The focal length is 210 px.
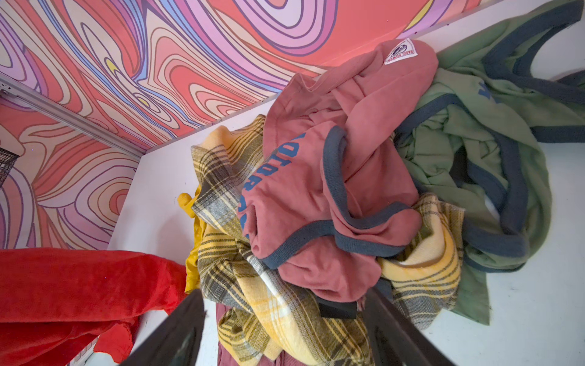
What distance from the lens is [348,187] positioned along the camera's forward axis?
0.756 ft

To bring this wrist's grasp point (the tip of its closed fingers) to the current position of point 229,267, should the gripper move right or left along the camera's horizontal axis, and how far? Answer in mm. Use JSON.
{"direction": "left", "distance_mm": 57}

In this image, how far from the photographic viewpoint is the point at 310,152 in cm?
25.1

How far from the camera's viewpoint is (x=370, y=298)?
0.286 ft

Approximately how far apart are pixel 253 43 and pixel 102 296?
48.8cm

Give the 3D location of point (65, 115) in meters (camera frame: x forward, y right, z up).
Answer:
(0.650, -0.683, 0.202)

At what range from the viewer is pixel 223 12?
1.265 ft

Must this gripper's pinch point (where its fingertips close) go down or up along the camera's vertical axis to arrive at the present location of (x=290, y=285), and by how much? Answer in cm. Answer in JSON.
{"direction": "down", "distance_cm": 4.9}

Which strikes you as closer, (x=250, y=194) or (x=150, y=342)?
(x=150, y=342)

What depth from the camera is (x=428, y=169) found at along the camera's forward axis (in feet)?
0.804

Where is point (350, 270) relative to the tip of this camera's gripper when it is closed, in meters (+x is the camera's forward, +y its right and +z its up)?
(0.105, 0.069, -0.030)

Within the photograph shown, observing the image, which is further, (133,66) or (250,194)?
(133,66)

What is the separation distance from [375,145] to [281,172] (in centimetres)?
10.6

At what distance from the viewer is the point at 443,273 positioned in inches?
7.14

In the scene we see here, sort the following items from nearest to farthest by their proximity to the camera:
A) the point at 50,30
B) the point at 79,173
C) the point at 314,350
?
the point at 314,350 < the point at 50,30 < the point at 79,173

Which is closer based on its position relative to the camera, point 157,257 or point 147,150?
point 157,257

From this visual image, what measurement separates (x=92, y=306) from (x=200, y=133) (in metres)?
0.451

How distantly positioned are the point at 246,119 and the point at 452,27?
1.362 feet

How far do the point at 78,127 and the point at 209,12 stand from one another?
619 millimetres

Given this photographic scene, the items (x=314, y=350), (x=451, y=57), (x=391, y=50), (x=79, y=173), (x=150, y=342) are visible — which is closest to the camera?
(x=150, y=342)

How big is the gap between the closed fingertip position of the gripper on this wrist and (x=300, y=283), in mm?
122

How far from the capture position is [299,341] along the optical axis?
197mm

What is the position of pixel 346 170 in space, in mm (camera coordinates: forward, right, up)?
(233, 75, 12)

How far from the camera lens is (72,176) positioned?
0.659 metres

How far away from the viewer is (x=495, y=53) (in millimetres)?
228

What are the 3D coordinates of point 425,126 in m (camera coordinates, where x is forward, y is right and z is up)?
(0.259, 0.183, 0.067)

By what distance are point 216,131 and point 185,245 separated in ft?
0.958
